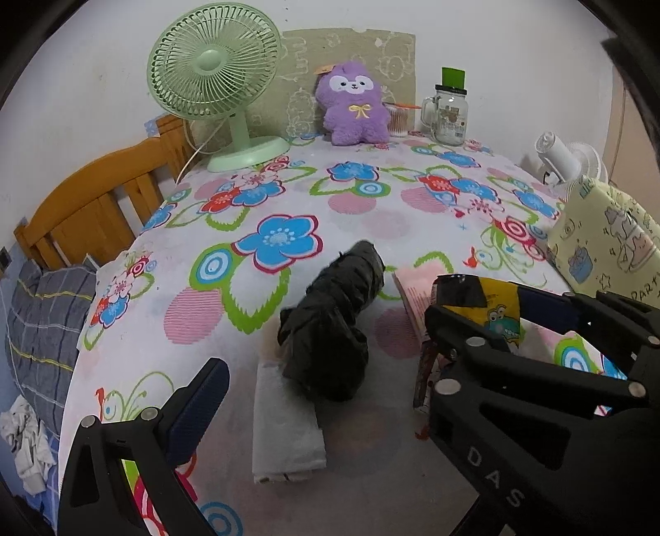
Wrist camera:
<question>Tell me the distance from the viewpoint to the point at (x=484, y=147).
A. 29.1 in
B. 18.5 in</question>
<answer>B</answer>
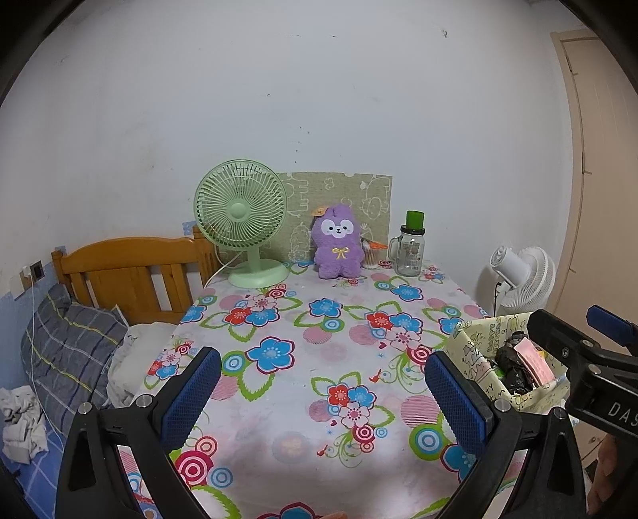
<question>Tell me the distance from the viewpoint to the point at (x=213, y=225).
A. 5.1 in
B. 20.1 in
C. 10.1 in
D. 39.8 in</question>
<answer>B</answer>
